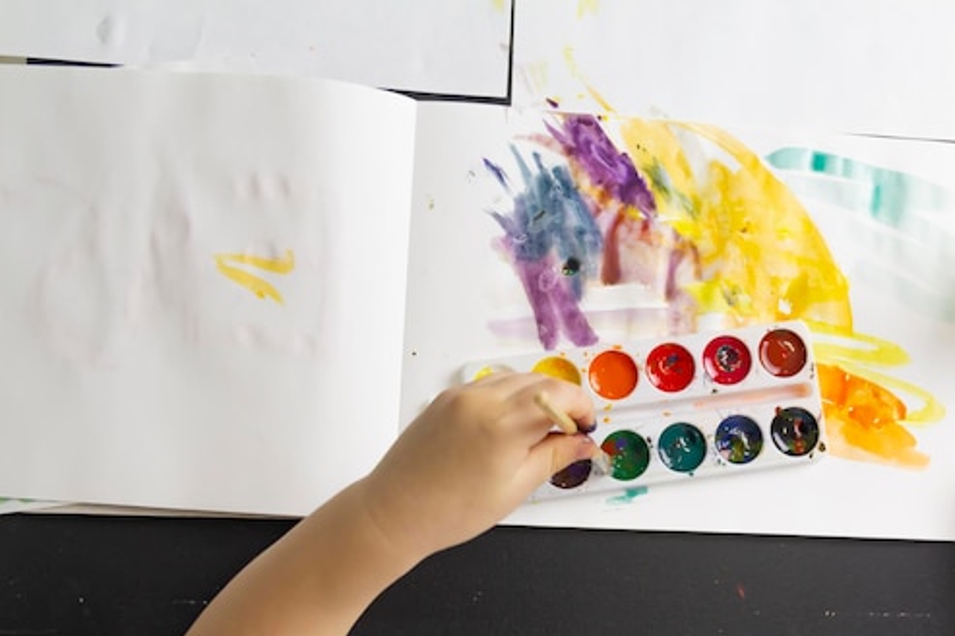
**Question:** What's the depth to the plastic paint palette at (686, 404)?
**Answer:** 67.2 centimetres

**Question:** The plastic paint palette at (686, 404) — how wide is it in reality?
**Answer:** 6.9 centimetres

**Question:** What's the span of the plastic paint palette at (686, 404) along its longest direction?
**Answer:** 17.5 centimetres

